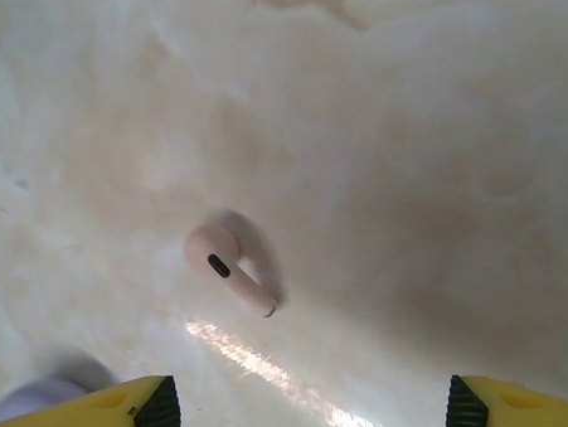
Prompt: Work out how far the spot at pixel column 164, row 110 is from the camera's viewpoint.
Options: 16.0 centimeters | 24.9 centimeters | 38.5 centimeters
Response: 16.0 centimeters

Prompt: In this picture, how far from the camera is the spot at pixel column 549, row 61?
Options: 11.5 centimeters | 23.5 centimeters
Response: 11.5 centimeters

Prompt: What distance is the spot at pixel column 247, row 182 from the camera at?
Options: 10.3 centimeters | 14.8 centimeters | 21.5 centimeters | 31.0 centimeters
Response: 14.8 centimeters

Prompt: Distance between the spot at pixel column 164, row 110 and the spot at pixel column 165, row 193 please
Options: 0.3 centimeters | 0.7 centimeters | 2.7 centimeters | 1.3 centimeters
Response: 2.7 centimeters

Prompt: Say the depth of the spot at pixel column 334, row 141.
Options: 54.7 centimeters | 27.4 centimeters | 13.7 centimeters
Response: 13.7 centimeters

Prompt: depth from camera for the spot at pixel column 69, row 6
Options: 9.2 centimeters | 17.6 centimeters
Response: 17.6 centimeters

